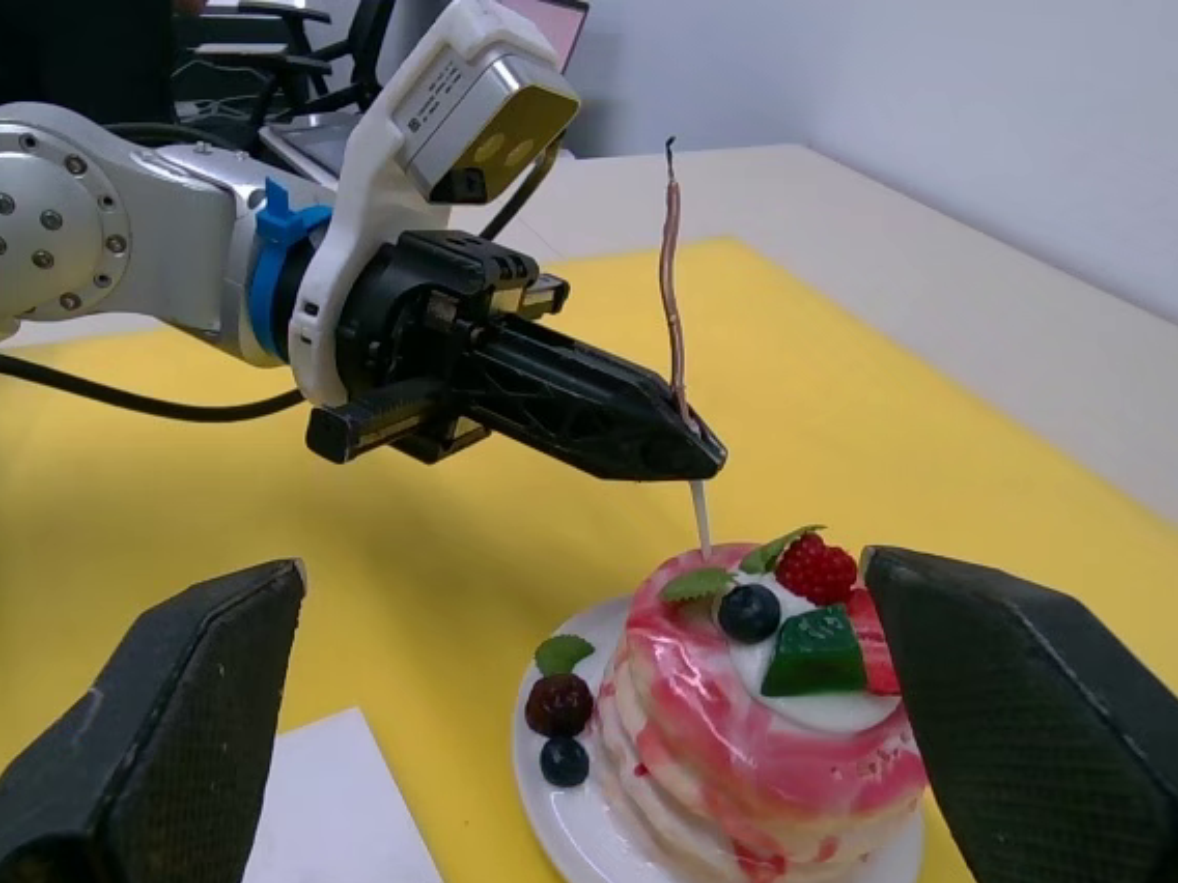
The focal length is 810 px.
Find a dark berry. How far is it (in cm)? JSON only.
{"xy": [751, 610], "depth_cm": 19.6}
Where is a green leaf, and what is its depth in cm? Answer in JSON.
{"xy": [563, 651], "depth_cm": 25.8}
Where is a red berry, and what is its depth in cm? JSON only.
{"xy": [820, 571], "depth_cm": 20.3}
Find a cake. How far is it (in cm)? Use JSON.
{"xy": [755, 745], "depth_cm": 18.6}
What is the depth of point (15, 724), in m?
0.242
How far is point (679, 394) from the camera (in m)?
0.217
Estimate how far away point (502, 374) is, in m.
0.218
